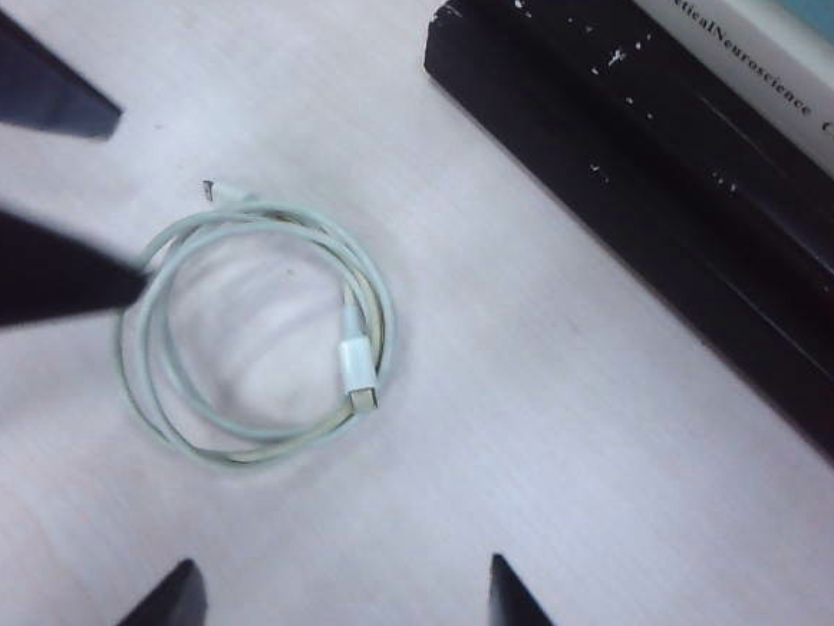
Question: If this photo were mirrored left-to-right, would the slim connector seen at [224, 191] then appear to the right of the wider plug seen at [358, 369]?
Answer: yes

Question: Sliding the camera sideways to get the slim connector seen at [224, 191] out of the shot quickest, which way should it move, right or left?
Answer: right

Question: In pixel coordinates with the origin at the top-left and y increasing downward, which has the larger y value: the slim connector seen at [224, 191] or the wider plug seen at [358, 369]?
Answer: the wider plug

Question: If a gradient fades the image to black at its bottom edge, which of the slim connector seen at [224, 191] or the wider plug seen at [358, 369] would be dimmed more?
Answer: the wider plug

